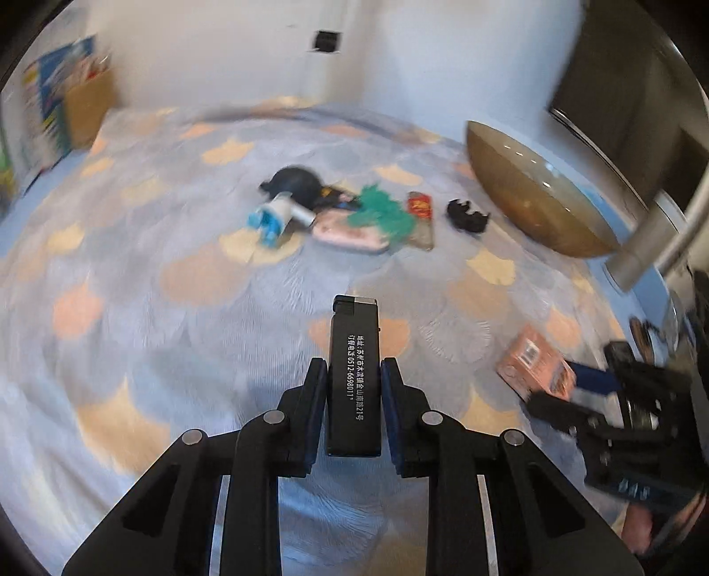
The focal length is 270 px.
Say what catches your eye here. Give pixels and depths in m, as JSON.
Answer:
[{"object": "black lighter", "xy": [354, 354], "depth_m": 0.125}]

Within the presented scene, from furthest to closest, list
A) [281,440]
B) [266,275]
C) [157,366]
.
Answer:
[266,275], [157,366], [281,440]

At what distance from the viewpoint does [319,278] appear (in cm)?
16.8

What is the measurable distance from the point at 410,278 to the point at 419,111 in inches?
13.98

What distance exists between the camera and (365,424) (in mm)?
107

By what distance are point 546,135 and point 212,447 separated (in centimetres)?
66.1

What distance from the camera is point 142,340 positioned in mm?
114

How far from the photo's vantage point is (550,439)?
128 mm

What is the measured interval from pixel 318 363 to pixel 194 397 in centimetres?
6.3

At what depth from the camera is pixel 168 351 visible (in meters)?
0.12

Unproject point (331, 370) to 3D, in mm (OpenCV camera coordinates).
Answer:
(-9, 33, 120)

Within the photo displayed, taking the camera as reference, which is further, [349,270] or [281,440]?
[349,270]

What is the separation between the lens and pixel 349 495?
0.319ft

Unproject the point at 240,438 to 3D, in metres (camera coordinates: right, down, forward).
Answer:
(-0.032, 0.041, 0.066)

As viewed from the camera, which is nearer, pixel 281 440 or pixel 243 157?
pixel 281 440

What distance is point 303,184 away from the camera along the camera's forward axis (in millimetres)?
174

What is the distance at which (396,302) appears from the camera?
0.17 m

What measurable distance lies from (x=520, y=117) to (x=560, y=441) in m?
0.53
